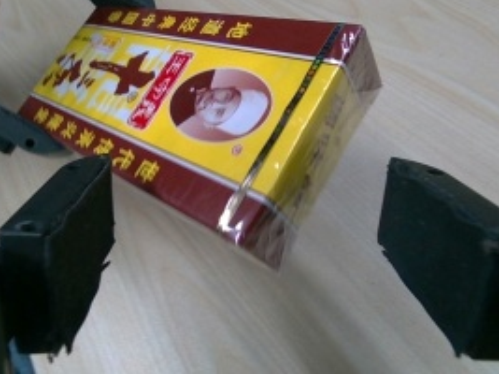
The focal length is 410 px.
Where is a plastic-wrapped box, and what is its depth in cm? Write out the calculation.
Location: (219, 100)
Edges: (147, 191), (250, 17)
Span in pixels = √((250 − 147)² + (191 − 17)²) = 202 px
True span ≈ 5.5 cm
Depth = focal length × true span / span in pixels = 410 × 5.5 / 202 = 11.2 cm
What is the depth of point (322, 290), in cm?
15.8
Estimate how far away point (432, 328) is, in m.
0.141
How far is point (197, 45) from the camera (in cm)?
12.0
